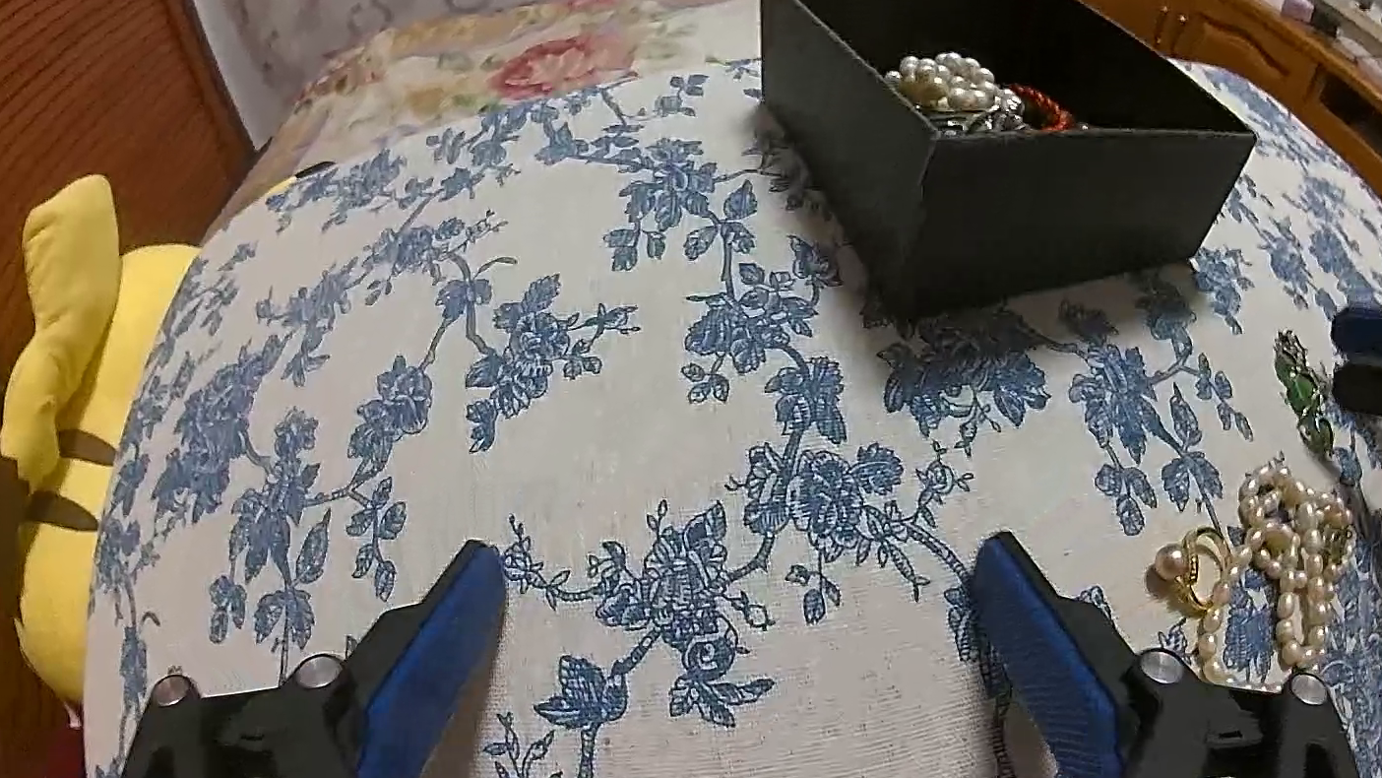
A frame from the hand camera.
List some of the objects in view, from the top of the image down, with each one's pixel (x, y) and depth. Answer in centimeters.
1. pearl necklace: [950, 82], 18.7 cm
2. red beaded bracelet: [1047, 115], 19.5 cm
3. gold ring: [1209, 542], 11.2 cm

